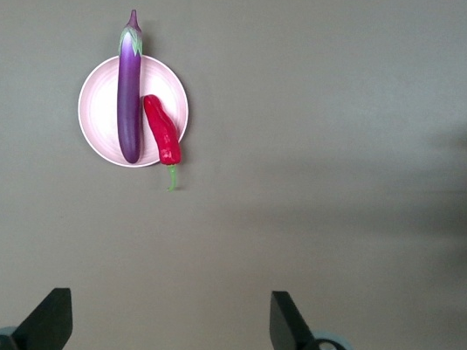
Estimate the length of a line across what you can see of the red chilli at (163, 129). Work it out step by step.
Physical span ~ 14.8 cm
Opposite edges: (153, 95), (176, 173)
Span in the image = sqrt((176 - 153)**2 + (173 - 95)**2) = 81 px
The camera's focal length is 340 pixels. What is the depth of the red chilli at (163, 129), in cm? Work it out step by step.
Depth = focal length * physical span / span in the image = 340 * 14.8 / 81 = 62.1 cm
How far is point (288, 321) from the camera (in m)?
0.122
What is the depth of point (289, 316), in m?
0.125
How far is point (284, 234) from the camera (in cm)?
64.9
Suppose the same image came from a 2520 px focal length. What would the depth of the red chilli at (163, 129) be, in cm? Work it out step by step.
Depth = focal length * physical span / span in the image = 2520 * 14.8 / 81 = 460.4 cm
